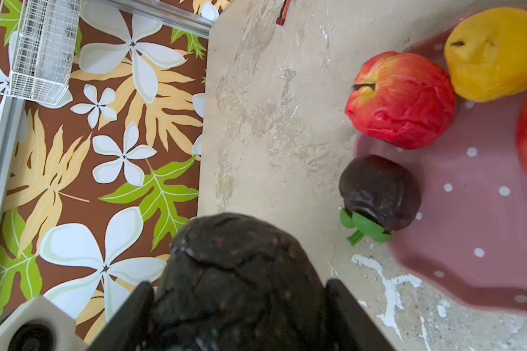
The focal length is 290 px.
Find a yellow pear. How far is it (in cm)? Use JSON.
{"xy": [497, 53], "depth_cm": 17.5}
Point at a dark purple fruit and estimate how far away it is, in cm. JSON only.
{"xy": [378, 193], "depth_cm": 22.4}
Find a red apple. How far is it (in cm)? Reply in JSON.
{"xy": [400, 98], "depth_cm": 20.8}
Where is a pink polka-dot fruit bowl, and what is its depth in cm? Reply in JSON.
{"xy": [496, 224], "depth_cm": 20.2}
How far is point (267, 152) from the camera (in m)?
0.477
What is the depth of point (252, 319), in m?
0.067
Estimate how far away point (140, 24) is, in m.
0.773
